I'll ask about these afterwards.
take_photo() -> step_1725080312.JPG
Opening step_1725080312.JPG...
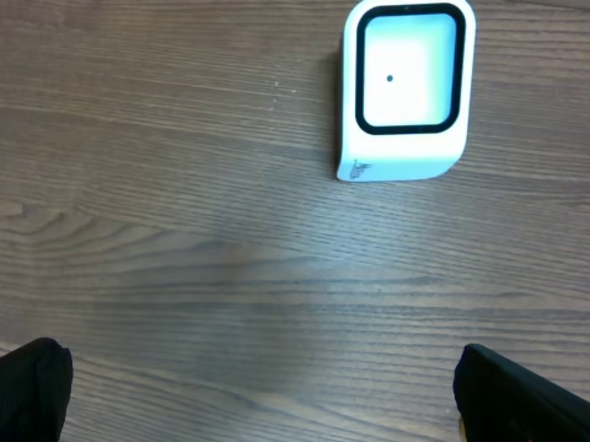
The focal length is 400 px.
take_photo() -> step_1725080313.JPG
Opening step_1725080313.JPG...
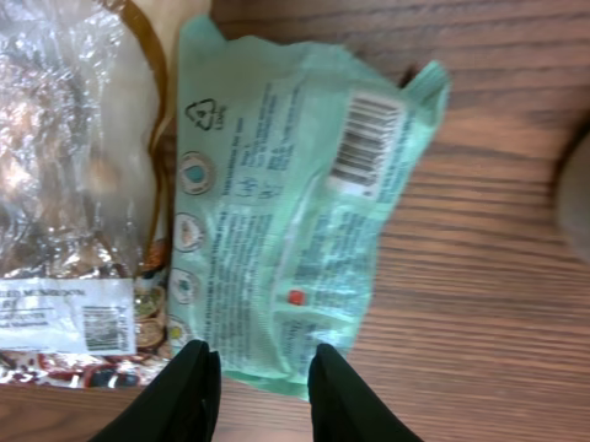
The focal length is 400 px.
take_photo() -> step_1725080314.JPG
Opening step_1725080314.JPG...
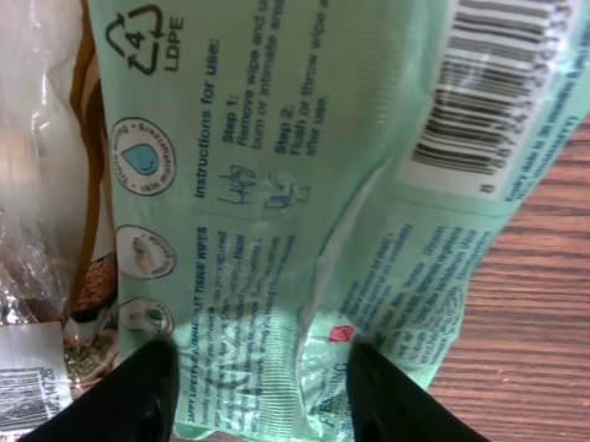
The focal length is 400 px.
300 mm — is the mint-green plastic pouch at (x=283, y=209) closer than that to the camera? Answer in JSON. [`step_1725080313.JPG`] {"value": true}
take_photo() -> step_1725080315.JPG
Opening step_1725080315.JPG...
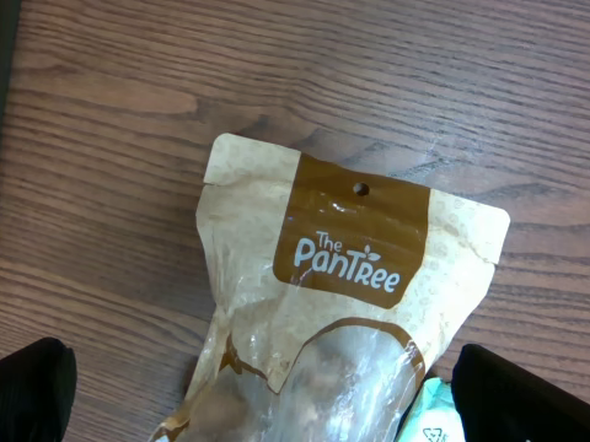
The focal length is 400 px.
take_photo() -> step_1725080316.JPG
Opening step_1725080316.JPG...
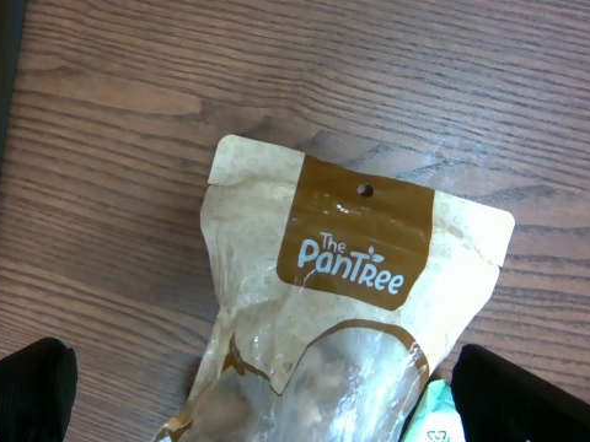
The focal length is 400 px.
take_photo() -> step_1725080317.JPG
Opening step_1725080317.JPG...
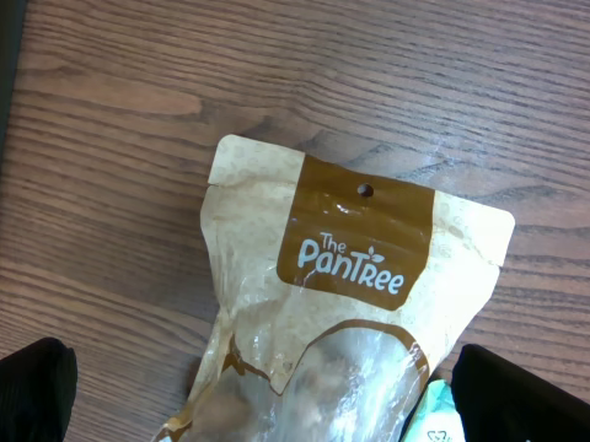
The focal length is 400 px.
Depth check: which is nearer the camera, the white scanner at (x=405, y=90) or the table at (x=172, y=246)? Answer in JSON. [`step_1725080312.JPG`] {"value": "white scanner"}
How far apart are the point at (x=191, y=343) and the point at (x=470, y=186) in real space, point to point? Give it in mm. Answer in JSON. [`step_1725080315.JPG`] {"value_mm": 175}
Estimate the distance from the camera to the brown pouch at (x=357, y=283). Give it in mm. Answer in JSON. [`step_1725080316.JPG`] {"value_mm": 186}
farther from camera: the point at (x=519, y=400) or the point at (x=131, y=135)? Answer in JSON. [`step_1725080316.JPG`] {"value": "point at (x=131, y=135)"}
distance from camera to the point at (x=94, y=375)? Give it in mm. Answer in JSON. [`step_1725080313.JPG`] {"value_mm": 162}
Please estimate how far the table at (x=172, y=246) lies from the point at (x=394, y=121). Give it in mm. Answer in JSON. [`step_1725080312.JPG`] {"value_mm": 206}
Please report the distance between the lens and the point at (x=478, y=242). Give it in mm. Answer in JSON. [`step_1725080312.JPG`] {"value_mm": 350}
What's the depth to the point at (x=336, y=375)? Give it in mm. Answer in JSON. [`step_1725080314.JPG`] {"value_mm": 90}
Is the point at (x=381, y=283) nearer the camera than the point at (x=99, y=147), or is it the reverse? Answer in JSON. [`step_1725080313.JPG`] {"value": "point at (x=99, y=147)"}
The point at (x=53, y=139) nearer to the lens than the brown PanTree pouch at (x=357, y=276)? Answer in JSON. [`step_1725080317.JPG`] {"value": false}
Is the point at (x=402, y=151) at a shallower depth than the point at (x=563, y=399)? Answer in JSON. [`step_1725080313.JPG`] {"value": true}
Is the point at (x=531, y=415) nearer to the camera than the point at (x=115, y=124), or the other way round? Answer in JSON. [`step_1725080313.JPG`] {"value": "point at (x=115, y=124)"}
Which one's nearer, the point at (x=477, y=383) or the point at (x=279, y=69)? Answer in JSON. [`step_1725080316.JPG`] {"value": "point at (x=477, y=383)"}
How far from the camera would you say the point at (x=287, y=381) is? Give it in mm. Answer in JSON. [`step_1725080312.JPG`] {"value_mm": 334}
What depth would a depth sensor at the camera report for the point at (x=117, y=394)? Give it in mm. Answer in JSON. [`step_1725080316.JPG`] {"value_mm": 237}
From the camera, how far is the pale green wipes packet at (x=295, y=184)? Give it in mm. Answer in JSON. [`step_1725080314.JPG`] {"value_mm": 69}
